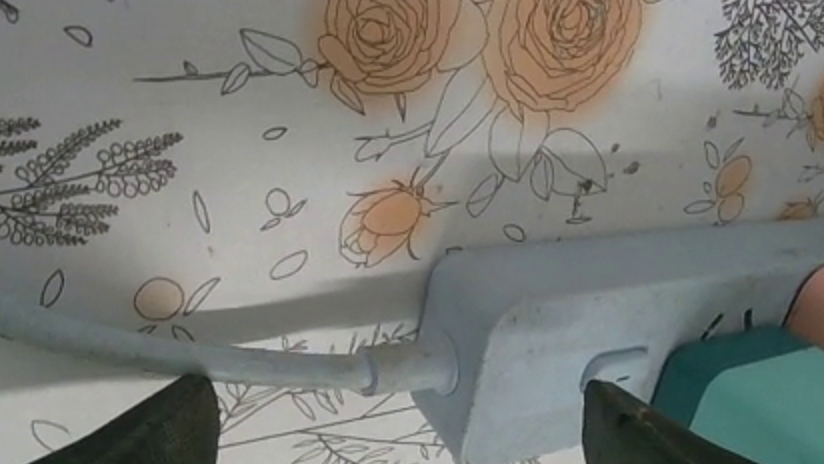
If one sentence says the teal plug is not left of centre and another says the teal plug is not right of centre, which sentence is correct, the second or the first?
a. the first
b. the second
a
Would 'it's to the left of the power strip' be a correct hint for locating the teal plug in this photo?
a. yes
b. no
b
